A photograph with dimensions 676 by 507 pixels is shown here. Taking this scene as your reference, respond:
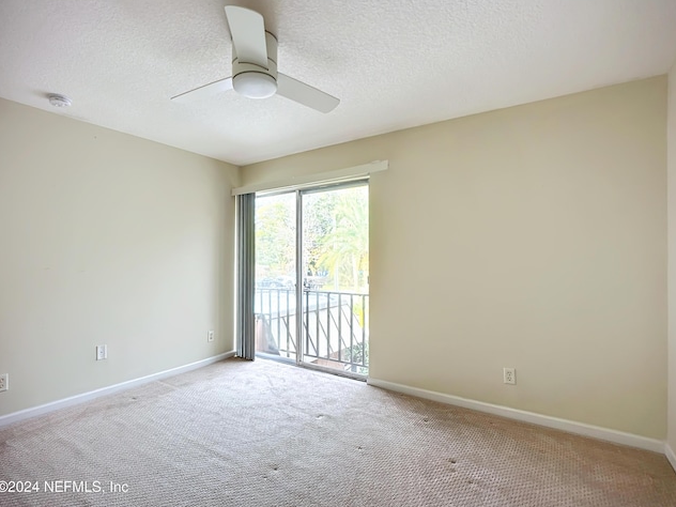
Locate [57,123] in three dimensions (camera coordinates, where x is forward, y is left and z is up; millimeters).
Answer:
(2708, 2218, 1026)

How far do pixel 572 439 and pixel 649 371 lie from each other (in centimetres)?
63

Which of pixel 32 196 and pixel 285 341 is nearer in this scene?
pixel 32 196

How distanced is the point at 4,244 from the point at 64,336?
81 centimetres

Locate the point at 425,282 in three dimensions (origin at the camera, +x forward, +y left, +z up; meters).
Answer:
(2.94, -0.74, -0.25)

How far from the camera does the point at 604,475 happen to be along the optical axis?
73.6 inches

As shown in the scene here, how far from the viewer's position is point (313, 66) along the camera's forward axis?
2049 millimetres

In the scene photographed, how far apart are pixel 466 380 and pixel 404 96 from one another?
7.27ft

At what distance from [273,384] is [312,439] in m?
1.07

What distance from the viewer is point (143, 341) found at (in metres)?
3.29

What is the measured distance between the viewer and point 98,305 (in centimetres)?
296

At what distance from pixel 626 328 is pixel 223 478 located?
2.59 m

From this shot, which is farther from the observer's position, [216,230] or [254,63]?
[216,230]

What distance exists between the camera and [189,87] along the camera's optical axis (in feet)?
7.53

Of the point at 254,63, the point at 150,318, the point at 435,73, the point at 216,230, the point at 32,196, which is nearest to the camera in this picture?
the point at 254,63

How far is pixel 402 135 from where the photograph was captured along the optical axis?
3.07 meters

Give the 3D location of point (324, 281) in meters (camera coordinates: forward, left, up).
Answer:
(3.78, 0.15, -0.31)

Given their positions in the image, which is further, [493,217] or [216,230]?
[216,230]

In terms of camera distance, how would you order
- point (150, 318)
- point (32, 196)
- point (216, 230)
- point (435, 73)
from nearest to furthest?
point (435, 73) → point (32, 196) → point (150, 318) → point (216, 230)

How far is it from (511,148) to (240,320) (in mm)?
3362

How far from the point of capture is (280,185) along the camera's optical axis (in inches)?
150

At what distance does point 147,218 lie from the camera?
332cm

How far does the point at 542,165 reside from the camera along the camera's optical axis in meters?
2.45
